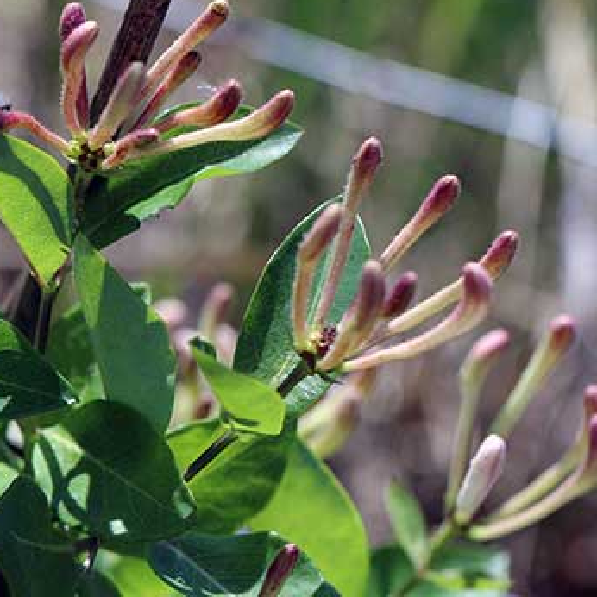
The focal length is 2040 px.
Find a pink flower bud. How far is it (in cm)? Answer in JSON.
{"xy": [423, 219], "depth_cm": 36.6}
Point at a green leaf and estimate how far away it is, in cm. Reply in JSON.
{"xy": [171, 182], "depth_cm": 37.7}
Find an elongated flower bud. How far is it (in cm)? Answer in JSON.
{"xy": [440, 330], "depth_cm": 35.3}
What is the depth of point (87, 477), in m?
0.373
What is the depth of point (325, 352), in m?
0.364
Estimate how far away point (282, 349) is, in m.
0.375
